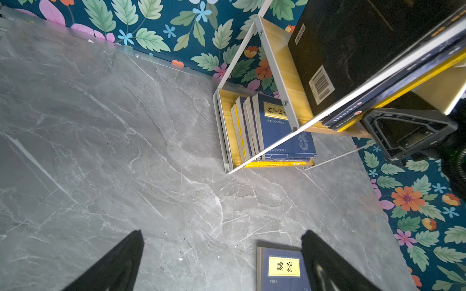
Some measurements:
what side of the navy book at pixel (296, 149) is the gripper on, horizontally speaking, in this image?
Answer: Left
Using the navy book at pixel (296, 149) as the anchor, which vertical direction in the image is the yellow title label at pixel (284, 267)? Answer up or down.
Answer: Down
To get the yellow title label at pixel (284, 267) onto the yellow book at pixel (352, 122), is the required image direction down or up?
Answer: Up
